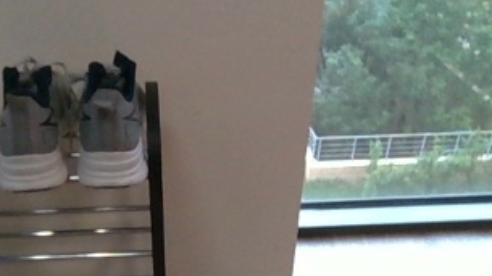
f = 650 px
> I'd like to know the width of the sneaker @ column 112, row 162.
Roughly 2.7 inches.
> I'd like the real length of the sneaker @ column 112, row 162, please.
Roughly 5.3 inches.
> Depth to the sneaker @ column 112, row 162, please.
Roughly 28.9 inches.
